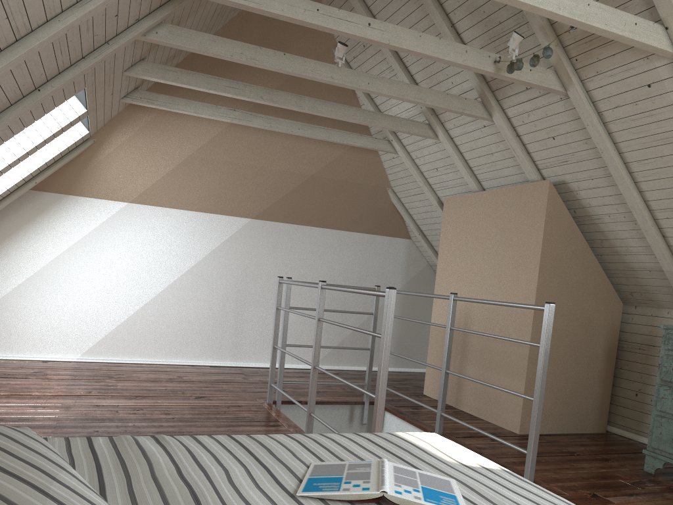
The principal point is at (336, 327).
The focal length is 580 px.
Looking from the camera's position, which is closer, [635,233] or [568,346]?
[635,233]

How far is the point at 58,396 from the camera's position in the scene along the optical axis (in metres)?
3.43

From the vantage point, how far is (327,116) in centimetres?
371

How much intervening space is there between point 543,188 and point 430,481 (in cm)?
283

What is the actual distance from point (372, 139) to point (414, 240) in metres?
1.35

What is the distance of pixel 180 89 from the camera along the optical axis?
4135 mm

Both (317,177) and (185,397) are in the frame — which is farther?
(317,177)

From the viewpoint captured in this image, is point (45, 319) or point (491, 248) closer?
point (491, 248)

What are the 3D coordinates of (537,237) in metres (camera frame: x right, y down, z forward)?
(1.21, -0.54, 3.48)

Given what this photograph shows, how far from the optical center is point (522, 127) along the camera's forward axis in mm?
3374

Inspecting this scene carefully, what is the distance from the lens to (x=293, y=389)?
4.28 meters

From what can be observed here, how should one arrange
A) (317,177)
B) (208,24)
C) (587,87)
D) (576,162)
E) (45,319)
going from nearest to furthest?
(587,87)
(576,162)
(208,24)
(45,319)
(317,177)

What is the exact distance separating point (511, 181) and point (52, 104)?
8.97ft

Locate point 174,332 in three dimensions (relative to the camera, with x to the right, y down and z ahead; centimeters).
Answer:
(-137, 4, 487)

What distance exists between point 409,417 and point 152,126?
281 cm

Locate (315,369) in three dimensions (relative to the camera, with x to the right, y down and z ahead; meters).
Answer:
(-0.11, 0.22, 3.02)

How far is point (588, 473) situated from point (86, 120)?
11.9ft

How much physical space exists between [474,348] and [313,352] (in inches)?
57.6

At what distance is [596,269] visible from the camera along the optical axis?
143 inches

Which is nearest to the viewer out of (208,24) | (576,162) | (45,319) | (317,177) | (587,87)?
(587,87)

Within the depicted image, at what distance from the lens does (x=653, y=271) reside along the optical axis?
342cm

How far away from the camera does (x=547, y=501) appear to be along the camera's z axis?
1084 mm

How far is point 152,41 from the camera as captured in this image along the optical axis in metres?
2.74
